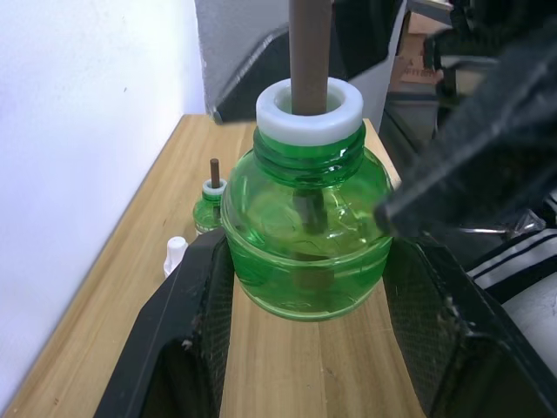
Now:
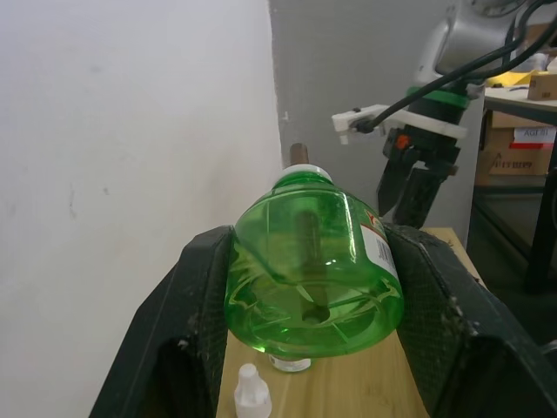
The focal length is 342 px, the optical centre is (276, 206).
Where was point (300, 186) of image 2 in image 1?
moved
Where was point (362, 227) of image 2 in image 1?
moved
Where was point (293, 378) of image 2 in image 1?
hidden
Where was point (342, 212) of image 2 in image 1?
moved
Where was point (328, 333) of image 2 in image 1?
moved
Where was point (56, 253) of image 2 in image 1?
out of view
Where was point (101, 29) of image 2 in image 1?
out of view
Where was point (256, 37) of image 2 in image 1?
out of view
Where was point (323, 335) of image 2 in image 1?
moved
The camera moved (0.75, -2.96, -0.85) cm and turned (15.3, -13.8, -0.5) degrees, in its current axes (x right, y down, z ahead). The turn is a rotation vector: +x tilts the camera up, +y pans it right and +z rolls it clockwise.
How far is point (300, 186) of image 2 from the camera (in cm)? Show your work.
Match in image 1: it moved, so can't triangulate
Depth: about 9.2 cm
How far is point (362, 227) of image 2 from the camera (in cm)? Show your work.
Match in image 1: it moved, so can't triangulate
Depth: about 8.1 cm
